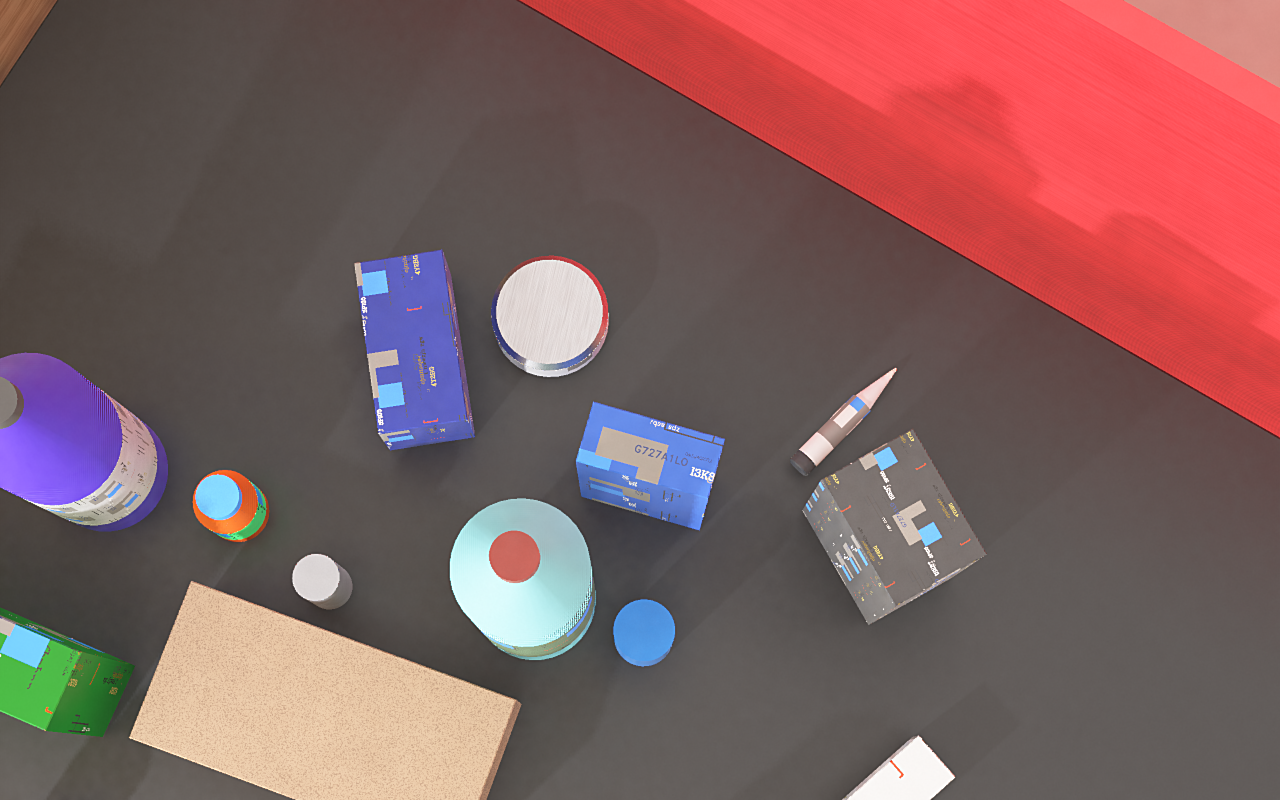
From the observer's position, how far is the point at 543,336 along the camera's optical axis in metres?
1.670

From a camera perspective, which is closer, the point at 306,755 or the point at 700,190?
the point at 306,755

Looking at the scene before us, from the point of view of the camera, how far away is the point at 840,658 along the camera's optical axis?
1.667 metres

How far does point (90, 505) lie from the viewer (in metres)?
1.557

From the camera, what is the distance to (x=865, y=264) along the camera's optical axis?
5.630 feet

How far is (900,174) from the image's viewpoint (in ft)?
6.195

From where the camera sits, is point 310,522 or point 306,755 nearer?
point 306,755

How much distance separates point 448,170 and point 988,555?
490 millimetres

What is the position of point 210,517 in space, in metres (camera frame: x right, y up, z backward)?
(-0.297, -0.081, -1.598)

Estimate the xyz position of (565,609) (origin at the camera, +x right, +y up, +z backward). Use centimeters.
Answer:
(-4.6, -13.0, -143.0)

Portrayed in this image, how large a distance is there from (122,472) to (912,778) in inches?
22.97

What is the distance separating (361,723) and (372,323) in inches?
10.96

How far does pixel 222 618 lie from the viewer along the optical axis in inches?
62.54

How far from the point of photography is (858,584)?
63.40 inches

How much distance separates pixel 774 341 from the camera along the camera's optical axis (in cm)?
170.6

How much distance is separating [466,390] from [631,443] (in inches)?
7.97
